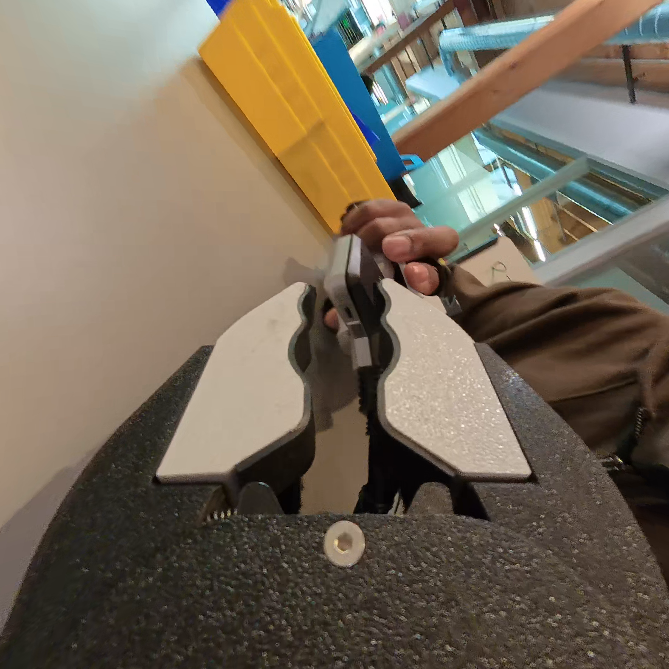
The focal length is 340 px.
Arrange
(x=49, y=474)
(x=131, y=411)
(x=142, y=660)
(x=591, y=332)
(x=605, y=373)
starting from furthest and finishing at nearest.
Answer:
1. (x=591, y=332)
2. (x=605, y=373)
3. (x=131, y=411)
4. (x=49, y=474)
5. (x=142, y=660)

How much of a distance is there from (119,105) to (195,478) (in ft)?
0.802

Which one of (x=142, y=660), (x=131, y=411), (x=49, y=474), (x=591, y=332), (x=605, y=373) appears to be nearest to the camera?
(x=142, y=660)

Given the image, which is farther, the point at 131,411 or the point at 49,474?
the point at 131,411

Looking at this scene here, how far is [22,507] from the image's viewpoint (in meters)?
0.096

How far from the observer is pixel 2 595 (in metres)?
0.087

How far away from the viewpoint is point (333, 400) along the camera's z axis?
26.4 cm

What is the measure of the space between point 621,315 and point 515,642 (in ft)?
1.466

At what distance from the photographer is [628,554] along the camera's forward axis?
53 millimetres

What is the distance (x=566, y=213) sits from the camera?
4.189m

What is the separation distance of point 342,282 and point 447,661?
111mm

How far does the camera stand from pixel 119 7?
10.35 inches

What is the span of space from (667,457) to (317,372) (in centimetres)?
28.0

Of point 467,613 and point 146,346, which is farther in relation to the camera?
point 146,346

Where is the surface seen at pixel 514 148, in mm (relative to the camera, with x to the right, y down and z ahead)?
(2537, -2624, 4521)

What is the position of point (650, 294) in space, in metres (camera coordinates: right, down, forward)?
(2.059, -0.269, 2.135)

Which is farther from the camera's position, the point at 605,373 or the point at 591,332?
the point at 591,332

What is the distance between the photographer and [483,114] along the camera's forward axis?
5.125ft

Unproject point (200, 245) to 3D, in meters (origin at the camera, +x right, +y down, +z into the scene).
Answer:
(-0.082, -0.056, 0.212)

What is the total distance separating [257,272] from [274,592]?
0.229 meters

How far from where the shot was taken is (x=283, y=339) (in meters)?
0.097

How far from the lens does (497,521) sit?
5.7 cm

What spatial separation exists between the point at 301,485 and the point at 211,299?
115mm
